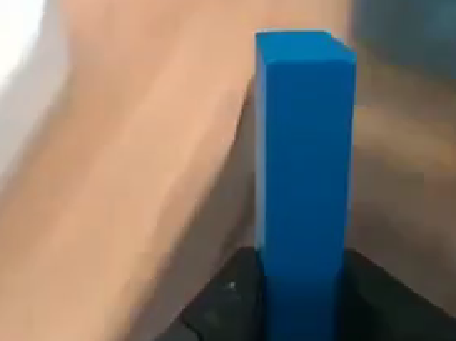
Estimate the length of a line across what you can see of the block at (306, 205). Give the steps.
True size ≈ 1.4 cm
Endpoints: (258, 205), (348, 205)
Size in the image = 348 - 258 = 90 px
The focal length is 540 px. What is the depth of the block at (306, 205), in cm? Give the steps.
Distance from the camera = focal length × true size / size in the image = 540 × 1.4 / 90 = 8.4 cm
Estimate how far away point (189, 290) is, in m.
0.262
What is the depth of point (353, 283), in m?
0.086
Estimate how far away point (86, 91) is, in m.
0.322
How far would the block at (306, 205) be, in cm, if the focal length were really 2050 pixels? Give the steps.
Distance from the camera = focal length × true size / size in the image = 2050 × 1.4 / 90 = 31.9 cm
